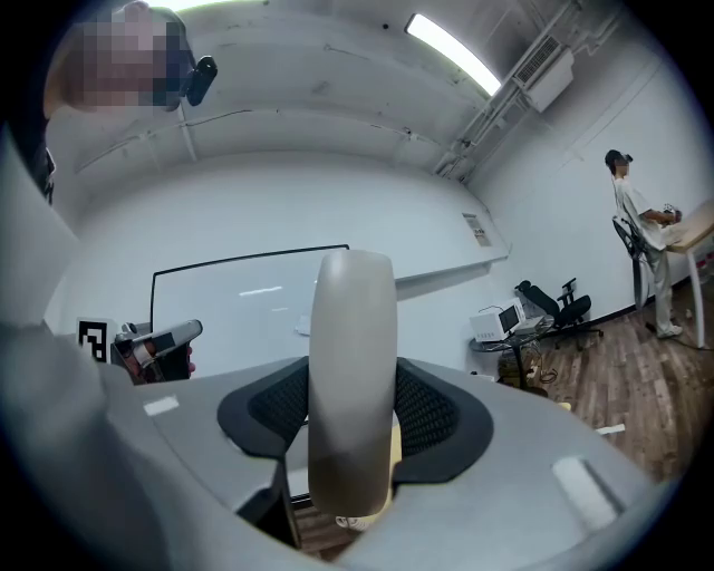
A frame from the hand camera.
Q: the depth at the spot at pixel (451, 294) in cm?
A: Around 164.1 centimetres.
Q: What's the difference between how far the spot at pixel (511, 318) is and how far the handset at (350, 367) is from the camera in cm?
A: Around 105.0 centimetres.
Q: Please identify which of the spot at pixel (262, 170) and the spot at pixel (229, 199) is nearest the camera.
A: The spot at pixel (229, 199).
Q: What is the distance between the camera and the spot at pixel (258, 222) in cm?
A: Around 107.9 centimetres.
